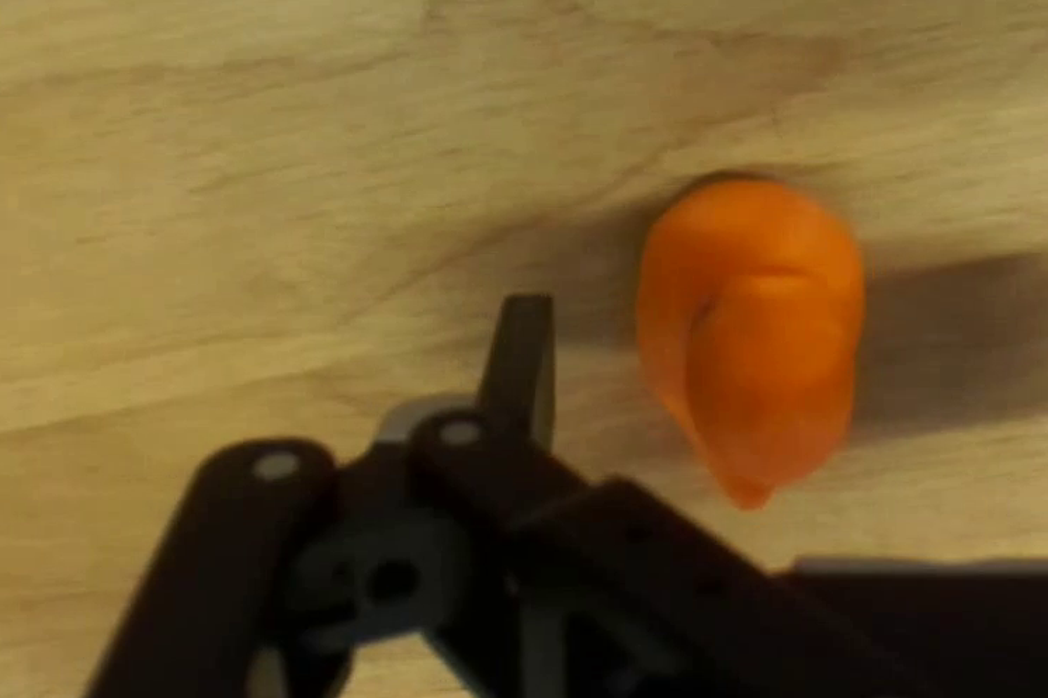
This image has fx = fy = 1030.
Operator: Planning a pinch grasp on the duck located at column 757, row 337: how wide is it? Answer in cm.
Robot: I'd estimate 3.3 centimetres.
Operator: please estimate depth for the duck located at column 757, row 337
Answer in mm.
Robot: The duck located at column 757, row 337 sits about 141 millimetres away.
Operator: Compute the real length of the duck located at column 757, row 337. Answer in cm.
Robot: I'd put the duck located at column 757, row 337 at 4.9 centimetres.
